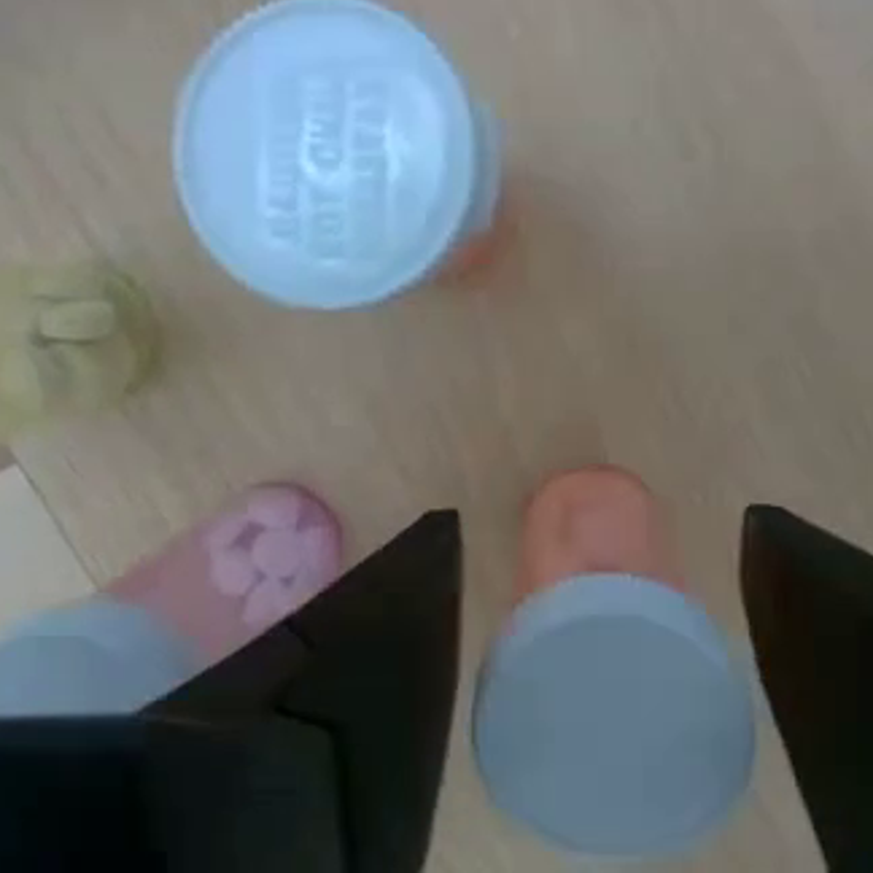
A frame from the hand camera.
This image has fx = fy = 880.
What is the distance between the camera and the orange bottle at column 607, row 685?
Options: 1.6 cm | 7.6 cm | 3.5 cm
7.6 cm
Tell me how wide the white-capped bottle at column 327, row 154 is.
Options: 1.4 cm | 2.5 cm
2.5 cm
Is it the white-capped bottle at column 327, row 154 or the pink bottle at column 203, row 604 that's closer to the camera?
Options: the pink bottle | the white-capped bottle
the white-capped bottle
